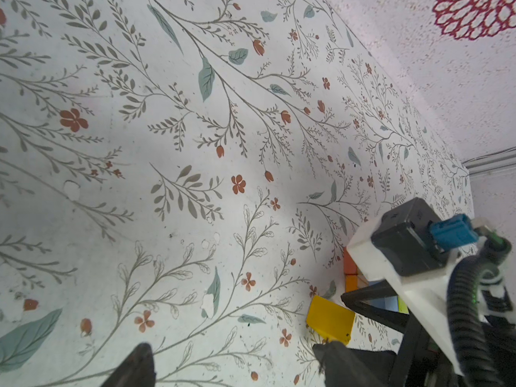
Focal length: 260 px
Q1. Where does the yellow block @ 330,320 sit laterally compared with the fingertips? Answer in a sentence.
A1. The left-right offset of the yellow block @ 330,320 with respect to the end effector is 8.6 centimetres right.

Q2. if the hand moves 6 centimetres straight ahead, does it still fall short of the yellow block @ 330,320
(Y/N)
A2. Y

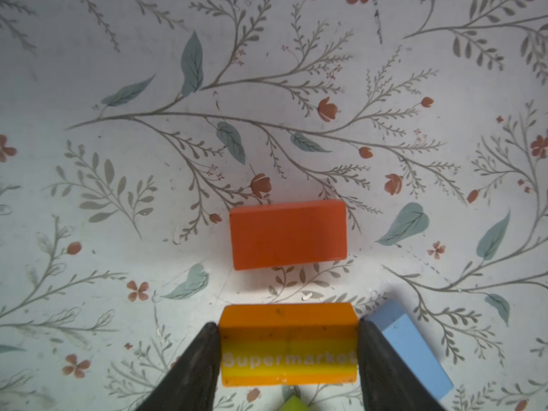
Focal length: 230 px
Q3. Where does the light blue block @ 408,348 sit laterally compared with the fingertips? Answer in a sentence.
A3. The left-right offset of the light blue block @ 408,348 with respect to the end effector is 7.0 centimetres right.

Q4. if the hand moves 1 centimetre straight ahead, does it still fall short of the light blue block @ 408,348
(Y/N)
A4. Y

